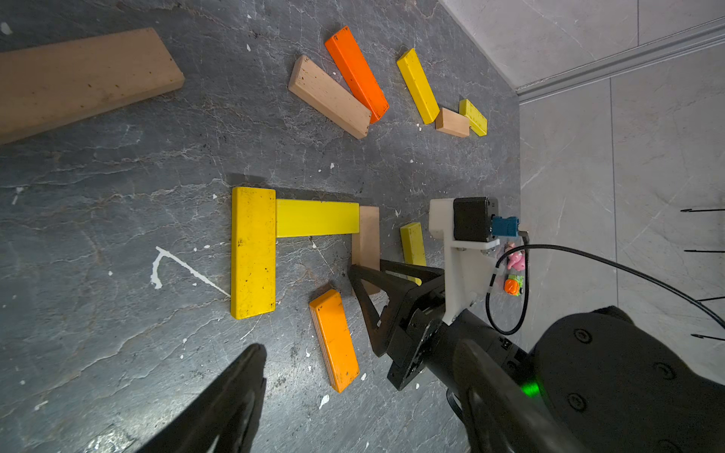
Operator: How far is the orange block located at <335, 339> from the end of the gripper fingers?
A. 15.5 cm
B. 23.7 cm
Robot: A.
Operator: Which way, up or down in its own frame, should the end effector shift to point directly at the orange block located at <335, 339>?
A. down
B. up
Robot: A.
